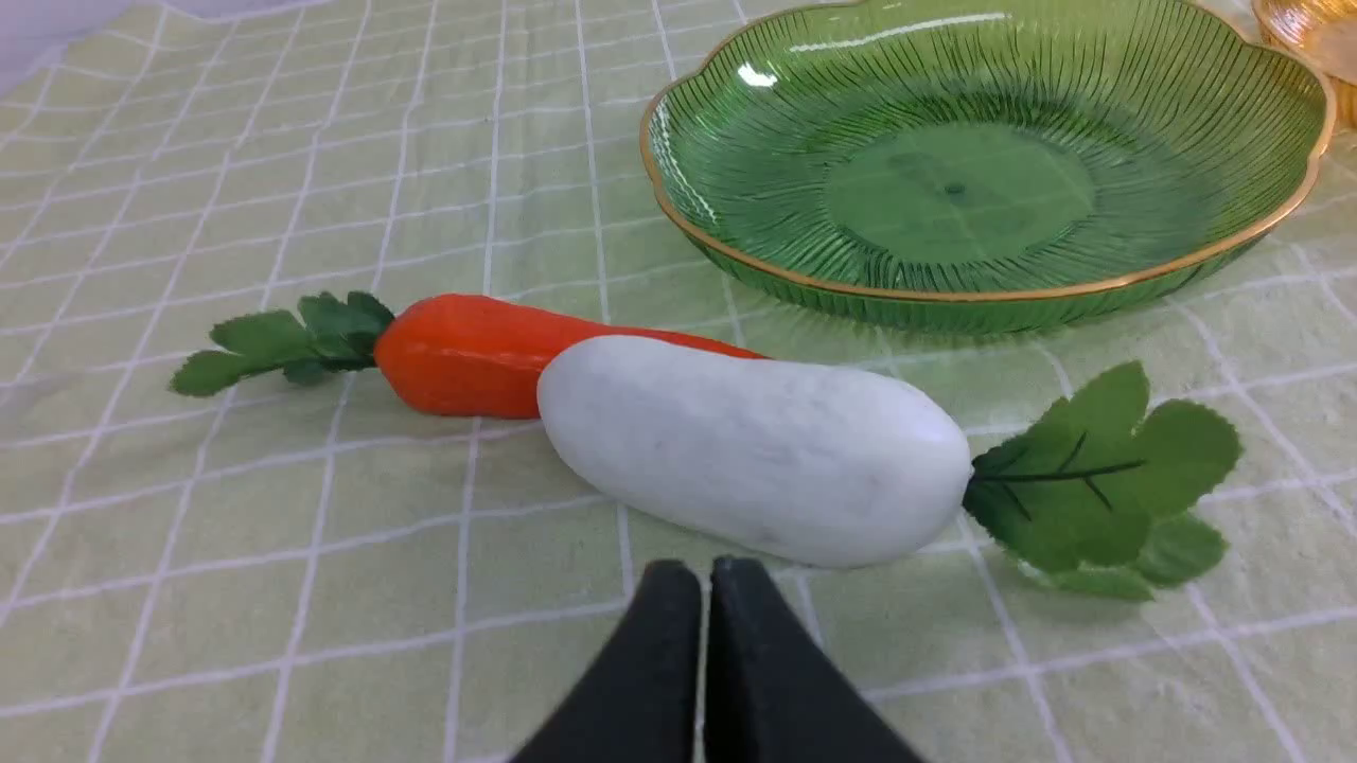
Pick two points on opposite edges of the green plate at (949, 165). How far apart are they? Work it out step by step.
Real span ≈ 22.1 cm
Edge pixels: (646, 166), (1318, 166)
Span in the image = 1318 − 646 = 672 px
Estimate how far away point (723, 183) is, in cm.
39.6
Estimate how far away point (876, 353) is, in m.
0.329
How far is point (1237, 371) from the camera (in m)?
0.314
